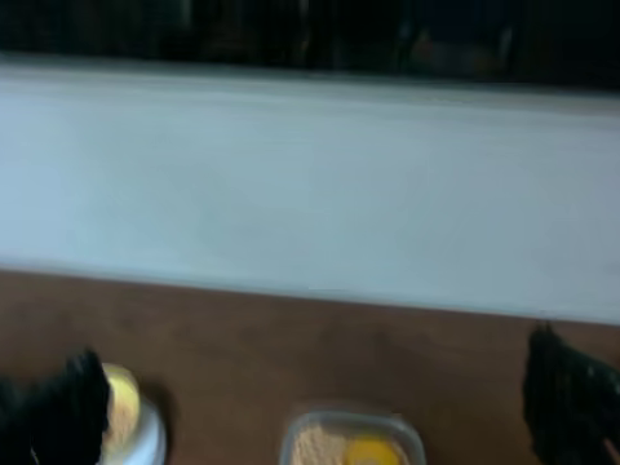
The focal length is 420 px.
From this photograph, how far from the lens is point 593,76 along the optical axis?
22.06 inches

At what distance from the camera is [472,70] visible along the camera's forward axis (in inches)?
22.39

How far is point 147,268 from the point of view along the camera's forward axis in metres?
0.781

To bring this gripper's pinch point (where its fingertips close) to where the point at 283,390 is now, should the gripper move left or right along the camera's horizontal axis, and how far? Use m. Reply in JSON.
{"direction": "left", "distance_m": 0.037}

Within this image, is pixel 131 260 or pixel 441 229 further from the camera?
pixel 131 260

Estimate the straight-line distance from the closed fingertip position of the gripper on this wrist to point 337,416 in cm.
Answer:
45.9

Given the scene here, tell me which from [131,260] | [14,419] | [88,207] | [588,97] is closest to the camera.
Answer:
[14,419]

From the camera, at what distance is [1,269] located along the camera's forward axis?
818 millimetres

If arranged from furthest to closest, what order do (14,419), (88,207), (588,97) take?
(88,207) → (588,97) → (14,419)

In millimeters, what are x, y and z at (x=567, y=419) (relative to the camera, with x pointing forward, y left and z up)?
(75, -46, -34)

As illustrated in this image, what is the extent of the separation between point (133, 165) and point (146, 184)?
0.114 ft

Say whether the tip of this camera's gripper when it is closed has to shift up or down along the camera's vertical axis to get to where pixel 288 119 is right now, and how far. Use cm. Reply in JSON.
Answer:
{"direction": "up", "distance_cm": 19.5}

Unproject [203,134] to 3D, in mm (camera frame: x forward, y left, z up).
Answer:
(617, 158, 144)

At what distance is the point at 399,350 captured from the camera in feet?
2.229

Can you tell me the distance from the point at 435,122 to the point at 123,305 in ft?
1.986

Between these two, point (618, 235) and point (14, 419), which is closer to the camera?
point (14, 419)

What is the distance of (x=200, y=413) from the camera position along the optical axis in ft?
1.891

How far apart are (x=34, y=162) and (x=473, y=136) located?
2.251 feet

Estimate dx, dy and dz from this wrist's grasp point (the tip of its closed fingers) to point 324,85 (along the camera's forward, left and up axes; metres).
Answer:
(0.476, -0.022, 0.234)

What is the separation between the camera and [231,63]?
0.593 meters

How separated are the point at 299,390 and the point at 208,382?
0.134 m

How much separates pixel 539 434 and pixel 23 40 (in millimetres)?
766

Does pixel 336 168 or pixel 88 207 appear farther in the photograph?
pixel 88 207

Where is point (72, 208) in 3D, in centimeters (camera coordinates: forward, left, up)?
(71.9, 41.2, 4.2)

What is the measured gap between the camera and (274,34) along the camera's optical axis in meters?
0.567

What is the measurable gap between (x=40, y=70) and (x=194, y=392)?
0.518 m

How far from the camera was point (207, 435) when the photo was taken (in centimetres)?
55.2
